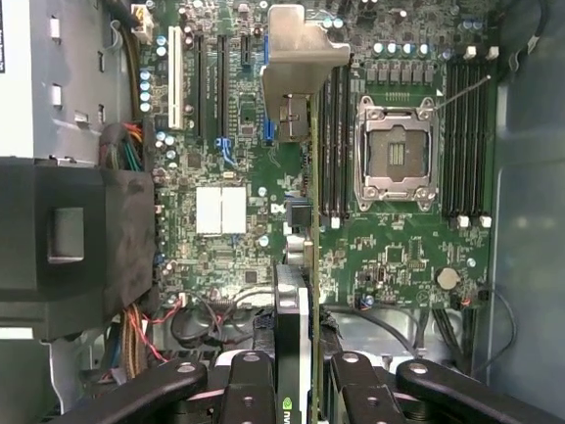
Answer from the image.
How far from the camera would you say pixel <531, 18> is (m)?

0.305 metres.

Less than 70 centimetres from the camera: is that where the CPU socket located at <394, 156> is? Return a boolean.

True

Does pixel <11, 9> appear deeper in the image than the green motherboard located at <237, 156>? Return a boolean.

False

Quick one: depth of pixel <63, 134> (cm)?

22.8 centimetres.

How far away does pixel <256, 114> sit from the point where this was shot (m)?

0.344 metres.

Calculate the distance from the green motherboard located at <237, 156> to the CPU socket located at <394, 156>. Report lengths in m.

0.141 metres.

